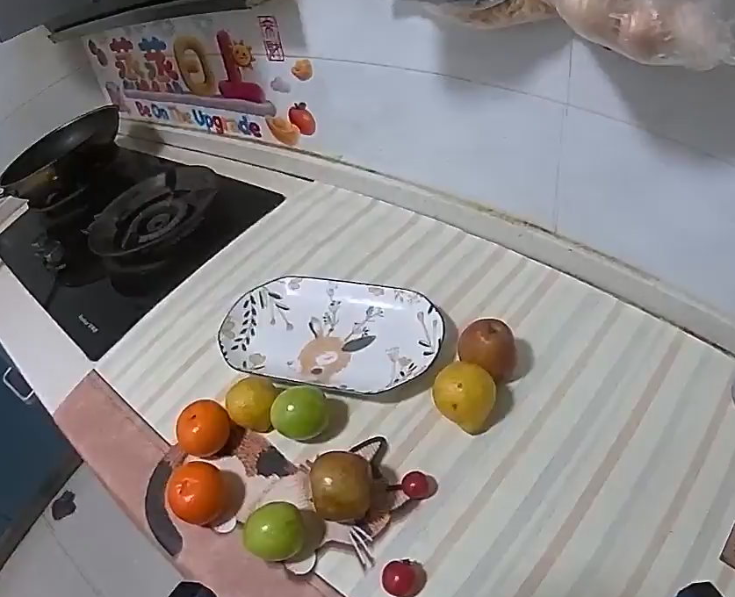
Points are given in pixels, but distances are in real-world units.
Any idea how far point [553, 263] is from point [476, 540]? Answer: About 37.9 cm.
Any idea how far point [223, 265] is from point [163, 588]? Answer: About 94.4 cm.
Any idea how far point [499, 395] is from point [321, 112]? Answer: About 52.0 cm.
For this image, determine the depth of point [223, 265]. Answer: About 79.8 cm.
